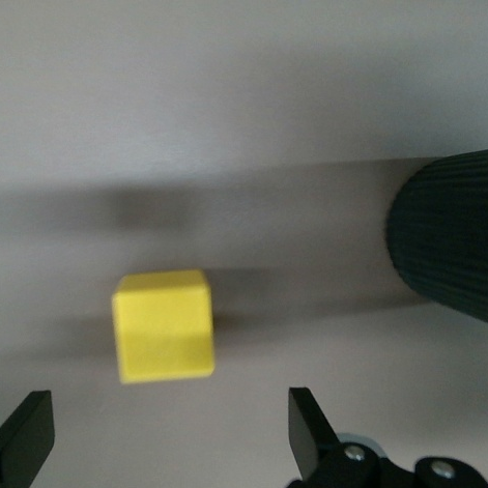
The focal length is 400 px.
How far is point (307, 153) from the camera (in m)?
0.254
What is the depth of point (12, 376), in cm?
26.0
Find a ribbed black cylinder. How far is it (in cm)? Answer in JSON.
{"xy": [469, 238], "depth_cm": 19.2}
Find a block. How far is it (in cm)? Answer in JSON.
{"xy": [164, 325], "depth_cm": 21.3}
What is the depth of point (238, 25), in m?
0.241
